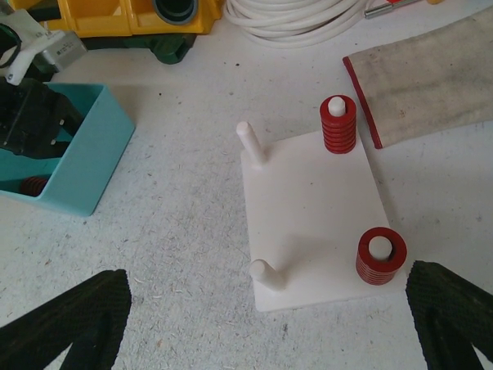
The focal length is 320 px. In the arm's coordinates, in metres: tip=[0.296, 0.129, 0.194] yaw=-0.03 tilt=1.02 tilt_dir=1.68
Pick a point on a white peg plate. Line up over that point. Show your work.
White peg plate: pixel (315, 206)
Where the gripper would land: (316, 330)
Error right in the image ≈ 0.008 m
Error up in the image ≈ 0.098 m
Image right, in the arm's axes = (cos(yaw), sin(yaw)) = (cos(-0.03), sin(-0.03)) = (1.000, -0.030)
Image up, in the arm's axes = (-sin(yaw), cos(yaw)) = (0.030, 1.000)
Move = error right × image right + error up × image up = 0.008 × (1.000, -0.030) + 0.098 × (0.030, 1.000) = (0.011, 0.098) m
Target = tip + move = (0.296, 0.129) + (0.011, 0.098) = (0.307, 0.227) m
Distance to move = √(0.011² + 0.098²) = 0.099 m
Lined up already (within 0.02 m)? 0.099 ≥ 0.02, so no
